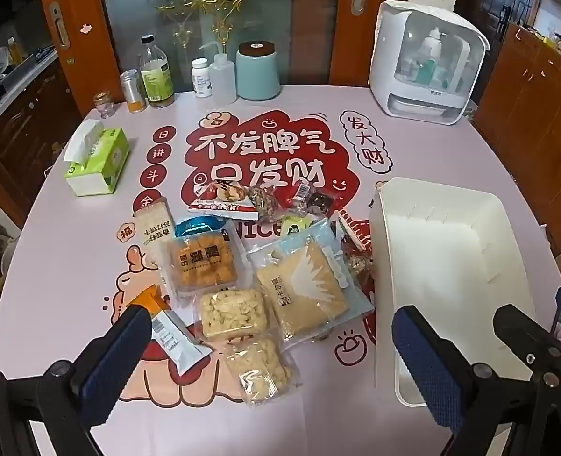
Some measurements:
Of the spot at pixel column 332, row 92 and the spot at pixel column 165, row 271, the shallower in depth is the spot at pixel column 165, row 271.
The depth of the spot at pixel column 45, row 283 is 0.37 metres.
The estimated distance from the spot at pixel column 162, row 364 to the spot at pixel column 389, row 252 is 0.32 metres.
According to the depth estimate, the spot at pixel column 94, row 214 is 0.46 metres from the camera.
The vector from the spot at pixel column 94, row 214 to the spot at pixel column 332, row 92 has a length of 0.65 metres.
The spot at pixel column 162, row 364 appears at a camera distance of 0.32 metres.
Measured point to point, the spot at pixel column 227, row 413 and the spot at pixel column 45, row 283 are 0.37 metres apart.
